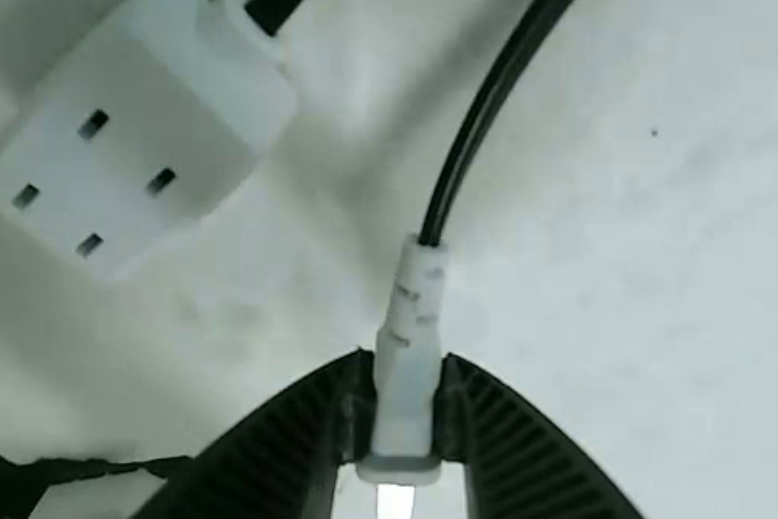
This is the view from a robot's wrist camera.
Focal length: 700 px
Depth to the white plug located at (413, 306), please.
11.6 centimeters

Next: overall length of the socket block located at (137, 118).
5.1 centimeters

